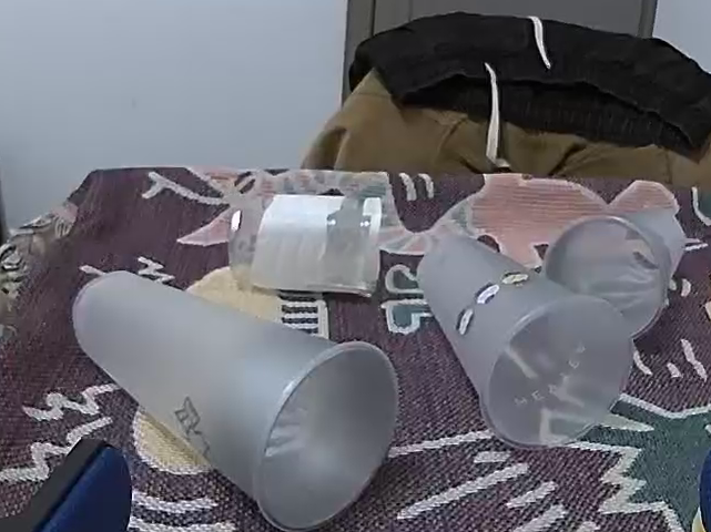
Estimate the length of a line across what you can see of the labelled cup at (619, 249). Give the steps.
Real span ≈ 7.1 cm
Edges: (579, 221), (669, 284)
Apparent span = √((669 - 579)² + (284 - 221)²) = 110 px
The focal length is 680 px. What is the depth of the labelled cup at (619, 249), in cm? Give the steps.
Depth = focal length × real span / apparent span = 680 × 7.1 / 110 = 43.9 cm
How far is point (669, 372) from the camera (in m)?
0.41
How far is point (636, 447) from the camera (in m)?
0.34
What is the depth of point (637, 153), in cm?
78.9
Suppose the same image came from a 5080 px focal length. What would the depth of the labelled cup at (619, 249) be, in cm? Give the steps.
Depth = focal length × real span / apparent span = 5080 × 7.1 / 110 = 327.9 cm
